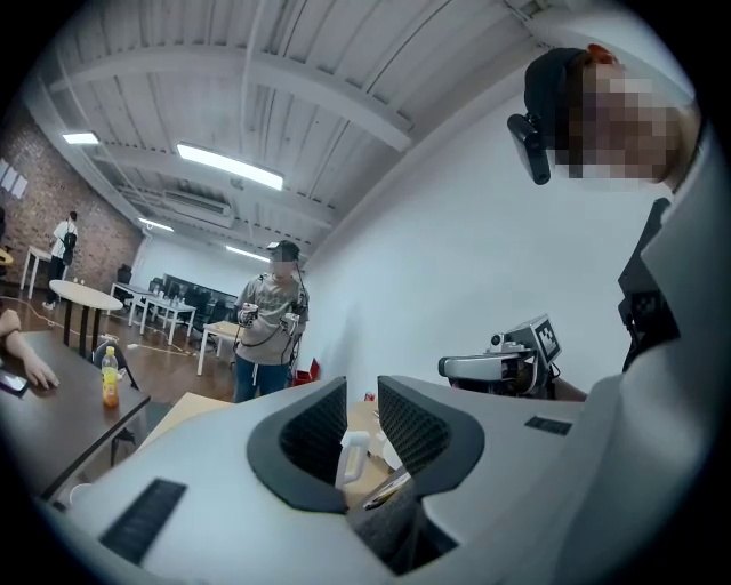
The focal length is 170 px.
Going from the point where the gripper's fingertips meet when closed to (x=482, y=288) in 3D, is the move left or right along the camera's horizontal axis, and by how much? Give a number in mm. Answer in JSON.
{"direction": "right", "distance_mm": 544}

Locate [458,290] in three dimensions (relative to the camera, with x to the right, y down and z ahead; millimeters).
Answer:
(487, 13, 799)

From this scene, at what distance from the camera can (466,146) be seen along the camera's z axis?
2.908 ft

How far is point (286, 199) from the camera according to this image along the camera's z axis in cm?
231.2

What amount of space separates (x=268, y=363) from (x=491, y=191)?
67.46 inches

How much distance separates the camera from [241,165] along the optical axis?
120.7 centimetres

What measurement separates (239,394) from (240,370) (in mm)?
190

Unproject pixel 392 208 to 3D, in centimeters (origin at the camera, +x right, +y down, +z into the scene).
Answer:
(29.1, -75.0, 152.6)

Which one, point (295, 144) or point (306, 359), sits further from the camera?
point (306, 359)

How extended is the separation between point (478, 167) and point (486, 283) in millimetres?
741

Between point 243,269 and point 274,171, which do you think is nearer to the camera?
point 274,171

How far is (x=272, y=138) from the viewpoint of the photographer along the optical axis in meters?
1.50

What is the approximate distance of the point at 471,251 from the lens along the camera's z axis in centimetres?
78.4

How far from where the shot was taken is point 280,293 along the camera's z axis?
1069mm

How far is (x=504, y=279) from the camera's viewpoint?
61.5cm

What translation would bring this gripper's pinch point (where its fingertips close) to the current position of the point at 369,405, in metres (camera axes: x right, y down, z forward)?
(0.034, 0.557, 0.688)

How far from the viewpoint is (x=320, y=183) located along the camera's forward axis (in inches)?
86.46

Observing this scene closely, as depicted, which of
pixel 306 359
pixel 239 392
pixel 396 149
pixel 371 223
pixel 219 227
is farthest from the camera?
pixel 219 227

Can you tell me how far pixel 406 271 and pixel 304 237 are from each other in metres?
3.23

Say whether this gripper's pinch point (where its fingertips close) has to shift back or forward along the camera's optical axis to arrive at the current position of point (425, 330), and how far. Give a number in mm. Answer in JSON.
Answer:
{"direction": "forward", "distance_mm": 793}

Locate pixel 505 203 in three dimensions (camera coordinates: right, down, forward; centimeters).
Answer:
(70.8, -41.5, 65.3)

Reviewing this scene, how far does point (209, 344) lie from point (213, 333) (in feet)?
4.74

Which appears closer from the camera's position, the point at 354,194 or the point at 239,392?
the point at 239,392

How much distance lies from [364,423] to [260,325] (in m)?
0.83

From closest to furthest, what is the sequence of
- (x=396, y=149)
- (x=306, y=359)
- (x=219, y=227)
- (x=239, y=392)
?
(x=239, y=392)
(x=396, y=149)
(x=306, y=359)
(x=219, y=227)

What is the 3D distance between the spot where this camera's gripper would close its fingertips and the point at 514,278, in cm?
78.7

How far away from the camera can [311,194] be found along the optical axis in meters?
2.44
